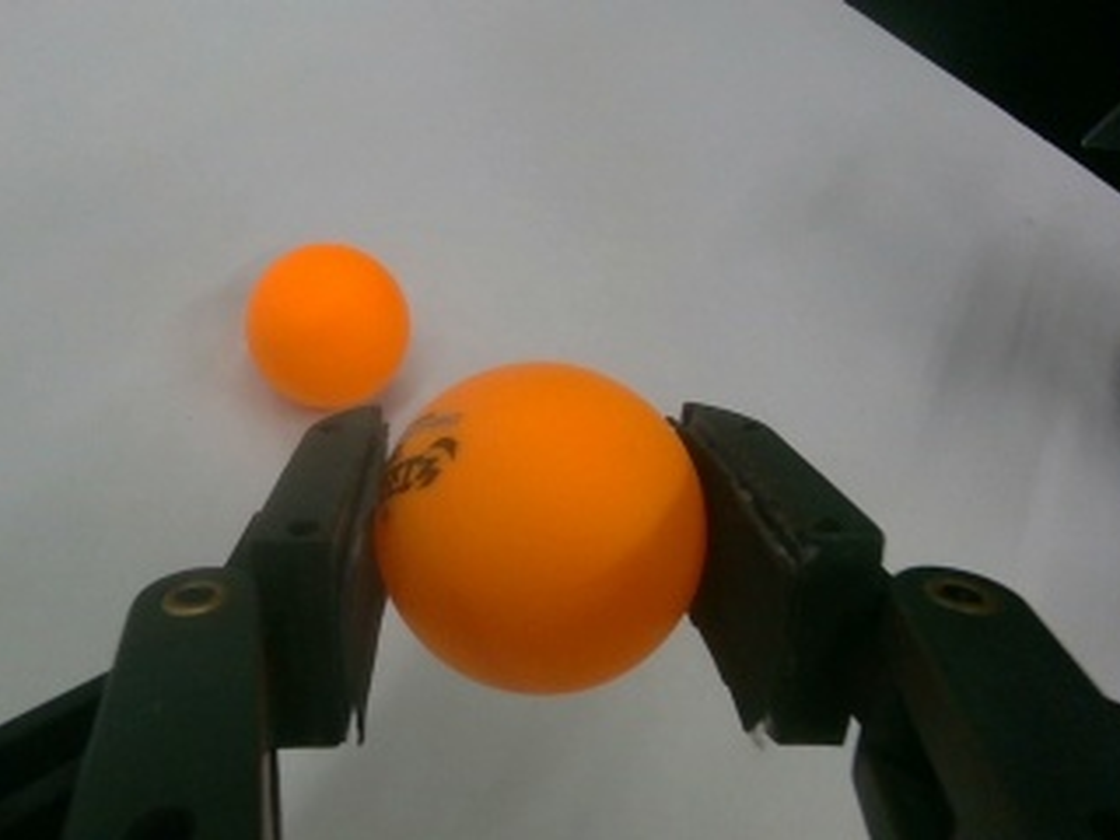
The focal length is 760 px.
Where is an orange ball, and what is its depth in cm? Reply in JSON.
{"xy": [544, 502], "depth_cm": 6.8}
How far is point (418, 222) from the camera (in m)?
0.241
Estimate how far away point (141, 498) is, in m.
0.173
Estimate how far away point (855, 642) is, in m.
0.069
